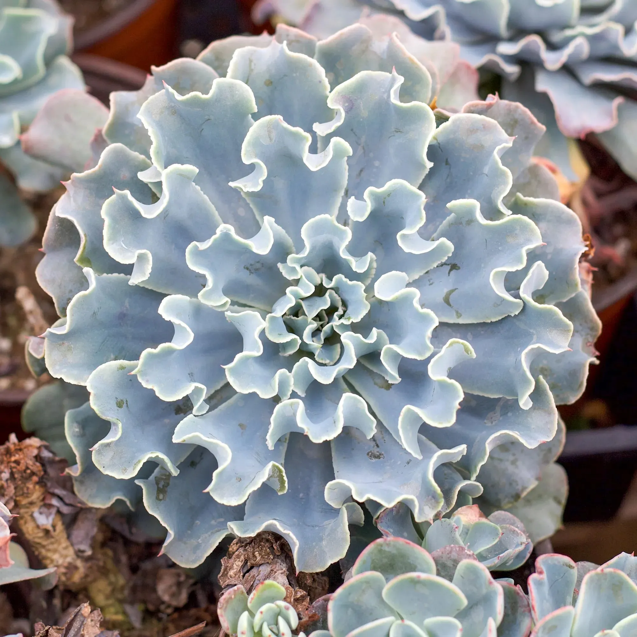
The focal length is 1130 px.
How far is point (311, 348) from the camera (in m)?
0.49
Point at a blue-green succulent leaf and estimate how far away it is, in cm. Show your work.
Location: (205, 141)
Opposite edges: (168, 86), (251, 235)
Size in pixels = sqrt((251 - 168)^2 + (235 - 86)^2) = 171 px
Actual size ≈ 7.5 cm
Depth = focal length * actual size / size in pixels = 1130 * 7.5 / 171 = 49.6 cm
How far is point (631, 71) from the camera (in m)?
0.60
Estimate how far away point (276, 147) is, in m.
0.48
